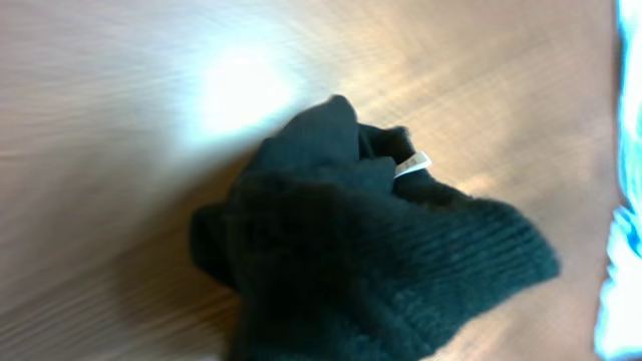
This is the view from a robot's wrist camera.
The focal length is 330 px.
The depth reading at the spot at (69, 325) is 7.4 in.
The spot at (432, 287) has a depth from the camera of 3.0 in.
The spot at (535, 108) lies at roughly 13.6 in from the camera.
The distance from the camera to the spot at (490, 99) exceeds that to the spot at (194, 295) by 9.2 in.
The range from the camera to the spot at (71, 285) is 7.4 in.
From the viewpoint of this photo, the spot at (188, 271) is 8.4 in away.
